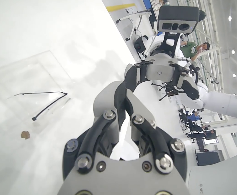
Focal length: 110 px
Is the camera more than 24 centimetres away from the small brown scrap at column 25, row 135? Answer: no
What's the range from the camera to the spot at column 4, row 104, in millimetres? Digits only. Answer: 157
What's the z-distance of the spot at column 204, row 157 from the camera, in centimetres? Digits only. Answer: 347.5
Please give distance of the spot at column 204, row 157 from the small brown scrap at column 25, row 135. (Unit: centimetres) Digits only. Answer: 489.8
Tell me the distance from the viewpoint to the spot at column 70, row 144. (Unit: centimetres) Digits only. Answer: 7.6
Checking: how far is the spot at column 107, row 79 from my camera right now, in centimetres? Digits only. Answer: 37.4
